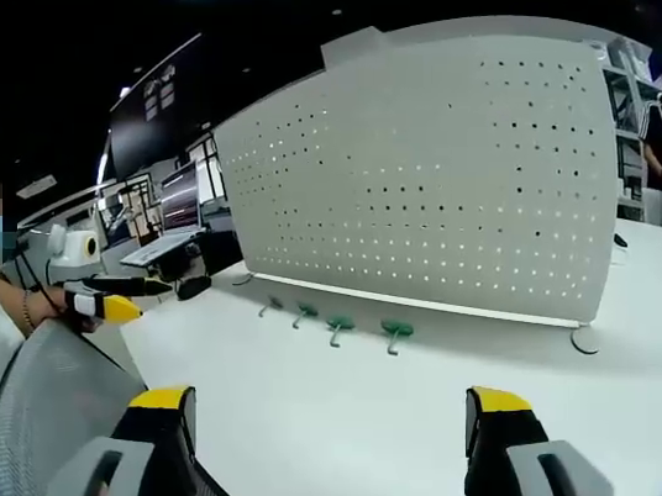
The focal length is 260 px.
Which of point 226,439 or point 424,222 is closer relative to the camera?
point 226,439

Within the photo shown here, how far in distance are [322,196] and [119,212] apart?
5.258 metres

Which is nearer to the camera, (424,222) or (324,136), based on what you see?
(424,222)

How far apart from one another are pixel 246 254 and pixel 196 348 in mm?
295

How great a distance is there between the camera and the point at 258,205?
52.3 cm

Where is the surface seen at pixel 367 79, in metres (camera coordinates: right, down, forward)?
(0.050, -0.232, 0.302)

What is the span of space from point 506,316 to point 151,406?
1.282 feet

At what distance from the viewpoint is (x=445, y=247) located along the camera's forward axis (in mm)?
328

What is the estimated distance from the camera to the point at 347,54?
240.9 cm

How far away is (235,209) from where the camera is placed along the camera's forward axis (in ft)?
1.903

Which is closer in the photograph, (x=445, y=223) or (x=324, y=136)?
(x=445, y=223)

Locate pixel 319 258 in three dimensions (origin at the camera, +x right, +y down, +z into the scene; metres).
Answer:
(-0.021, 0.019, 0.473)

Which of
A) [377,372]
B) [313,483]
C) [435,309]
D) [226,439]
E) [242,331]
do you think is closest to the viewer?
[313,483]

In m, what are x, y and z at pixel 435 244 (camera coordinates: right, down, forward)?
(0.141, -0.006, 0.335)

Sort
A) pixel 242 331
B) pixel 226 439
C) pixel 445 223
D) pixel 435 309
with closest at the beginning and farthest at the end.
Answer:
1. pixel 226 439
2. pixel 445 223
3. pixel 435 309
4. pixel 242 331

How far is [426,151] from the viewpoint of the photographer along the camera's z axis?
0.978ft

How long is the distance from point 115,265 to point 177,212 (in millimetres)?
3537

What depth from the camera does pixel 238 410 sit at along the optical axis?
9.29 inches

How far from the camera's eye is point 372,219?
1.248ft

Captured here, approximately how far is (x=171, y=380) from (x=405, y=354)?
327mm

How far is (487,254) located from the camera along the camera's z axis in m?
0.294

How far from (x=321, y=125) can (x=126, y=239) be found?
4709 mm

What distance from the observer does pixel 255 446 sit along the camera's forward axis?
0.189 m
